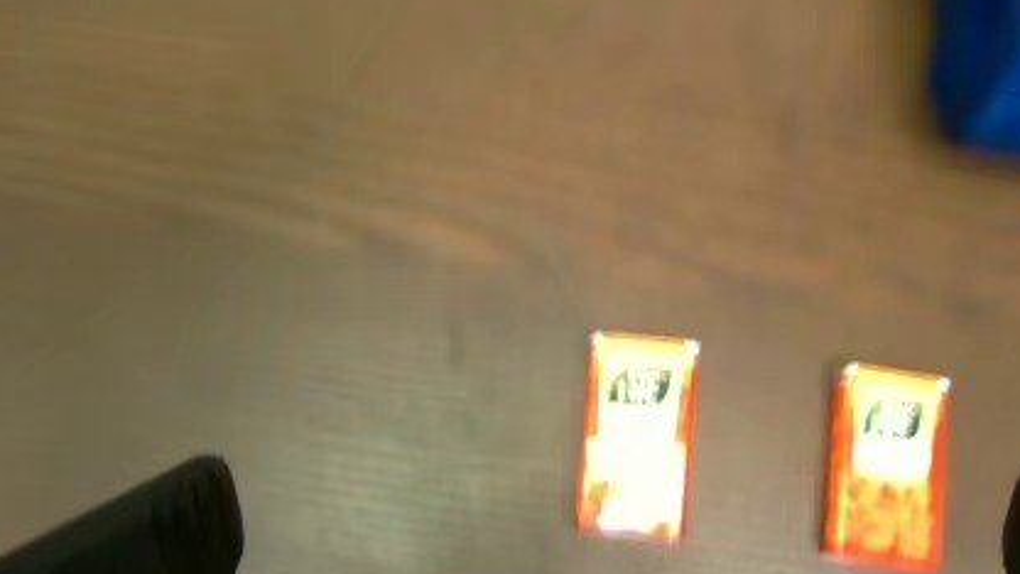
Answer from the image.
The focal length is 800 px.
Operator: Which side of the frame, left or right, is free of the orange mint pack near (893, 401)?
Robot: left
Operator: Would taping a card over the right half of the image leave the orange mint pack mostly uncovered?
Robot: no
